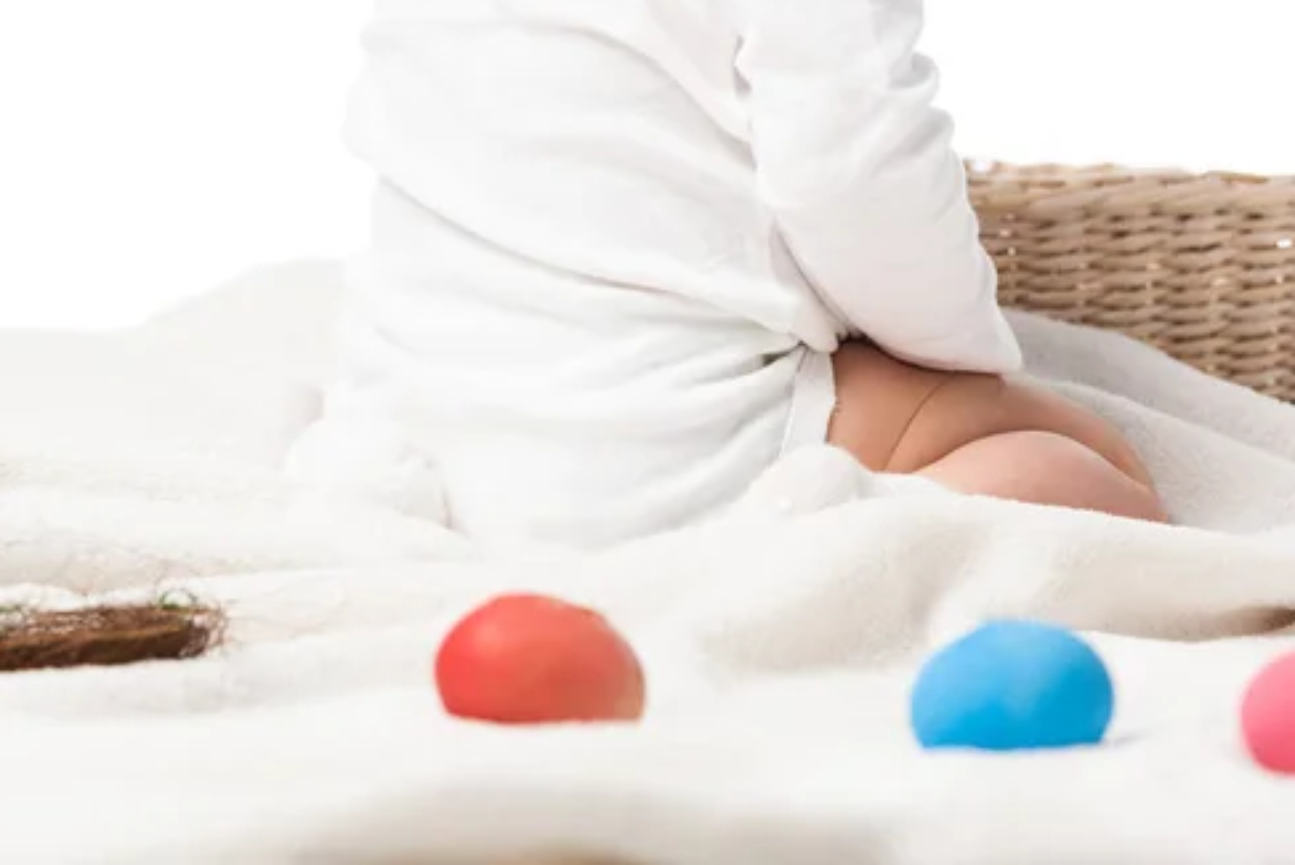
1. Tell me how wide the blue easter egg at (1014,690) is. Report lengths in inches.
That'd be about 1.4 in.
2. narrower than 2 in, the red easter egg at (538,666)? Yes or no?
yes
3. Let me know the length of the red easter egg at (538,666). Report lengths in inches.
I'd say 2.4 in.
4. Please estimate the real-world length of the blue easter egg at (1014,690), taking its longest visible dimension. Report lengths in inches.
2.2 in or so.
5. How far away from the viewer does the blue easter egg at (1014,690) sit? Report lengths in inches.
About 44.0 in from the camera.
